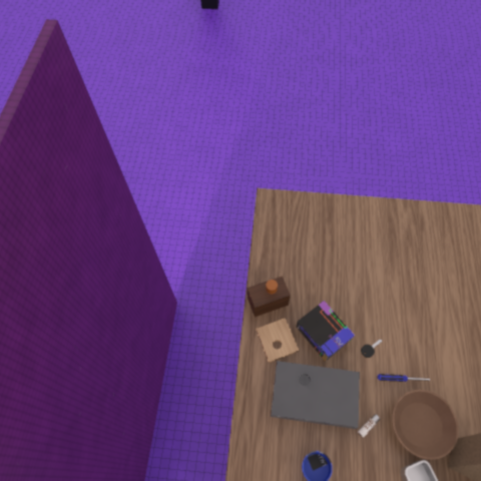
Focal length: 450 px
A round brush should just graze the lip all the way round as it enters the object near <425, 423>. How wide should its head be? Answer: approximately 12 centimetres
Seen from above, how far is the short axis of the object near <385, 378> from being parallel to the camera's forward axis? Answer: approximately 4 degrees
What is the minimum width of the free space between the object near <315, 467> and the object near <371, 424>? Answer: approximately 8 centimetres
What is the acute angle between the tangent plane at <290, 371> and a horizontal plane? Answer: approximately 0 degrees
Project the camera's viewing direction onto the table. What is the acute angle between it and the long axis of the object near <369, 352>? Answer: approximately 58 degrees
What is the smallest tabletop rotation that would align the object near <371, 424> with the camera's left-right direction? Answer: approximately 40 degrees
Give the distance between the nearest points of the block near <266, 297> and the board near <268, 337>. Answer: approximately 3 centimetres
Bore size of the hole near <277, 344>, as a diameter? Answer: approximately 2 centimetres
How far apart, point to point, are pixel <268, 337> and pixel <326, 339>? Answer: approximately 12 centimetres
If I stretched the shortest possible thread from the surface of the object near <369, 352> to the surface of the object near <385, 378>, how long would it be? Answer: approximately 4 centimetres
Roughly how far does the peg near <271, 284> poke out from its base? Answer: approximately 2 centimetres
